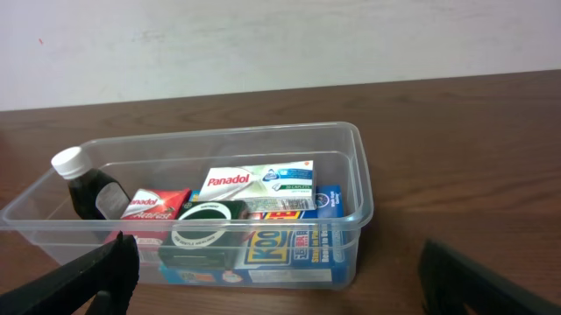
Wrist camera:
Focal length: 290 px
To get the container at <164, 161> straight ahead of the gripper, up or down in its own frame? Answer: Go down.
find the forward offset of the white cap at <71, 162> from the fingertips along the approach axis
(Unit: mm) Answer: 180 millimeters or so.
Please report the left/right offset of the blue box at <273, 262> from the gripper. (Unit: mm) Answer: 4 millimeters left, more or less.
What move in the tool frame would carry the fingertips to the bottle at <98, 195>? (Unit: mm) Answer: You'd move 194 millimeters left, 93 millimeters down and 185 millimeters forward.
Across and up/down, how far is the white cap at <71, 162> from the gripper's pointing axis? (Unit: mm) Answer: It's 207 millimeters left and 51 millimeters down.
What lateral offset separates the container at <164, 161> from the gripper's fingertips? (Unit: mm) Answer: 139 millimeters left, roughly.
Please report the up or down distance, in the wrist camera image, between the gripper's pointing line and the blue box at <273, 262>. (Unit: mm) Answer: Offset is 106 millimeters down.
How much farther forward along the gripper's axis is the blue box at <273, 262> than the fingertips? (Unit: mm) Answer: The blue box at <273, 262> is 104 millimeters ahead.
